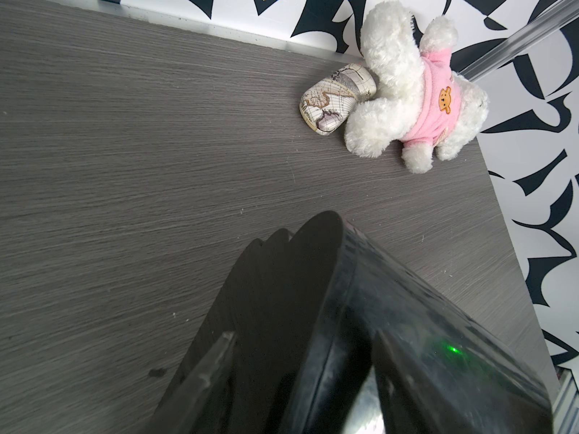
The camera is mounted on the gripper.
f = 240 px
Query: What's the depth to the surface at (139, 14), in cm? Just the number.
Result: 27.8
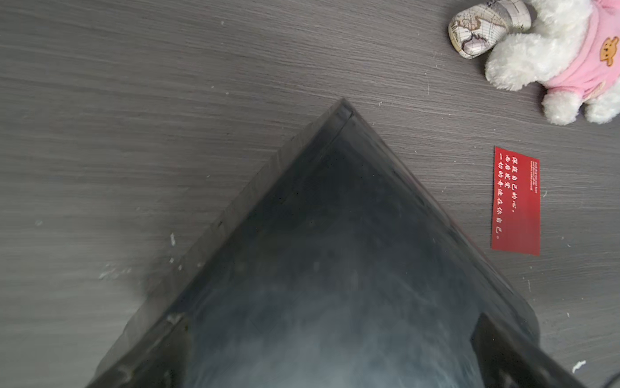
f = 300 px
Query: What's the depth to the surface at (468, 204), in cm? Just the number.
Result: 40.8
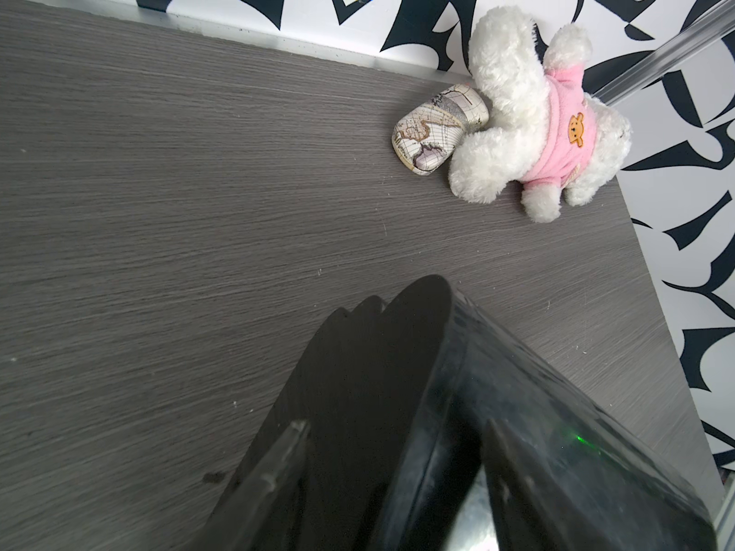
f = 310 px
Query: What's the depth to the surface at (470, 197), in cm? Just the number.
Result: 34.0
